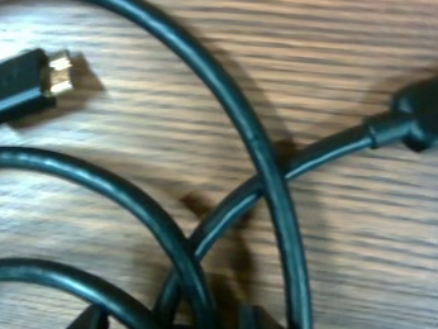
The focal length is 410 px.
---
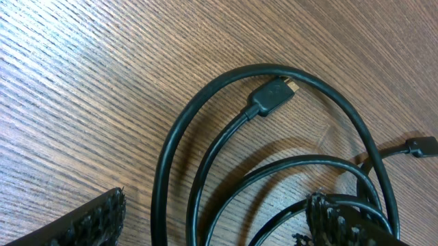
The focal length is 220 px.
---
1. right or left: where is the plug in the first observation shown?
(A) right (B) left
B
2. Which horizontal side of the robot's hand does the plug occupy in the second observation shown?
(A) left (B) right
B
